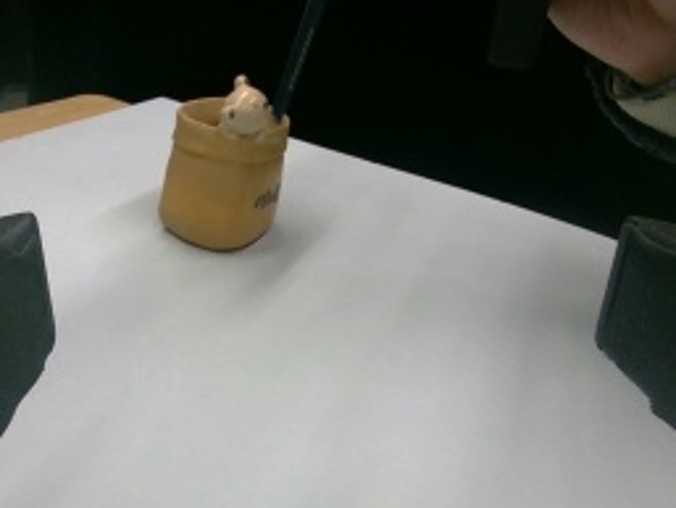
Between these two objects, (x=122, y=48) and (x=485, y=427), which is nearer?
(x=485, y=427)

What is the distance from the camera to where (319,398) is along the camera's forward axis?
0.267 m

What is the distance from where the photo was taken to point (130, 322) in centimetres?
28.4

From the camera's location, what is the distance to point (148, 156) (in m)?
0.476

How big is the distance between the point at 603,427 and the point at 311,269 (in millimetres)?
183

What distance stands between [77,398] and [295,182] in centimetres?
29.7

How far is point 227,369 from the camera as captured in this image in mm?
270

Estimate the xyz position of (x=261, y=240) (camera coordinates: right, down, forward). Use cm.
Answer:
(-5.3, -0.9, 38.9)

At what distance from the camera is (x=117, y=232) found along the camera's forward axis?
0.357m

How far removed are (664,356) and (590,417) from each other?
246 mm

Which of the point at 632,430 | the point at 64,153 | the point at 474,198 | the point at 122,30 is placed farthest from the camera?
the point at 122,30

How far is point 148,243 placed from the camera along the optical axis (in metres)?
0.355

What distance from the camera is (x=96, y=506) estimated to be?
19.3 cm

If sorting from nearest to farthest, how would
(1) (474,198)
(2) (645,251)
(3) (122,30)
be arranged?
(2) (645,251) → (1) (474,198) → (3) (122,30)

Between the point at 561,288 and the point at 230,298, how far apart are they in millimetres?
243

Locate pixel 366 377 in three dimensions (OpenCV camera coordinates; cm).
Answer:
(1.4, 6.2, 28.9)

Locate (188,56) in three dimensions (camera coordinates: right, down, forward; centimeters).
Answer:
(-29.0, -38.0, 107.9)

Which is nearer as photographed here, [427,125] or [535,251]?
[535,251]

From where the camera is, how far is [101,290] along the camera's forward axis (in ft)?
0.985

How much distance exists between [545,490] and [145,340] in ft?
0.633

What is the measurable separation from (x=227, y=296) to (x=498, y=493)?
17.1cm

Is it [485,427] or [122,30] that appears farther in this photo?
[122,30]

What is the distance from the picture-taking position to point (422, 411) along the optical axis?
276mm
